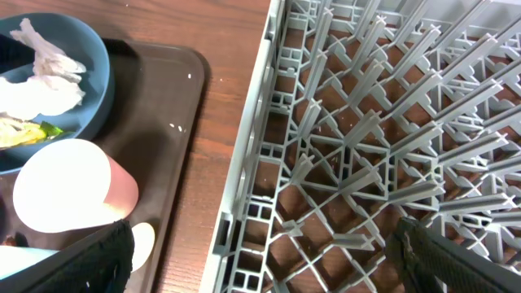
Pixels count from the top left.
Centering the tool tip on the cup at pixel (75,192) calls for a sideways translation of 14.6 cm to the left.
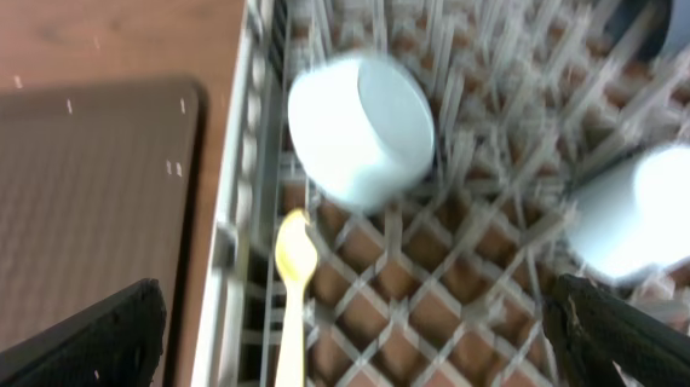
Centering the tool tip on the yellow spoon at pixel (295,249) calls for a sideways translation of 4.3 cm to the left.
